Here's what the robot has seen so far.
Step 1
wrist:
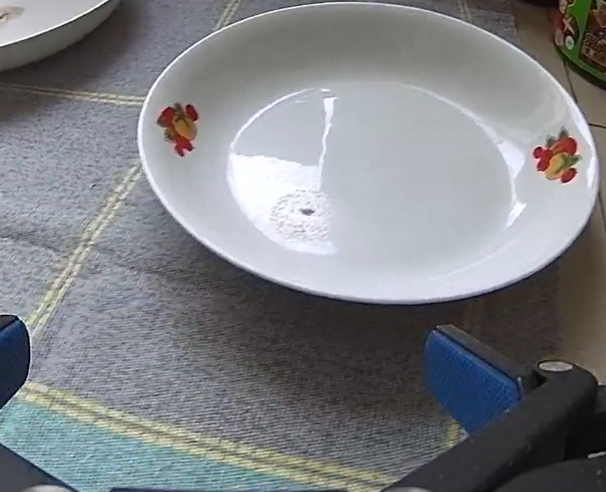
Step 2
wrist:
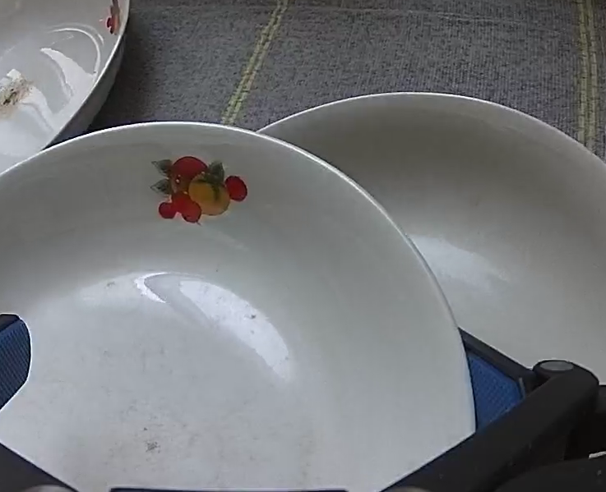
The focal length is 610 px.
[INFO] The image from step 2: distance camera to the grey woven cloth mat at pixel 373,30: 25 centimeters
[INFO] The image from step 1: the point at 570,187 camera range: 21 centimeters
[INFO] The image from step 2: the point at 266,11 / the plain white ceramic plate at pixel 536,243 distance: 18 centimeters
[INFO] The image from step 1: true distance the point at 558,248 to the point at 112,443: 15 centimeters
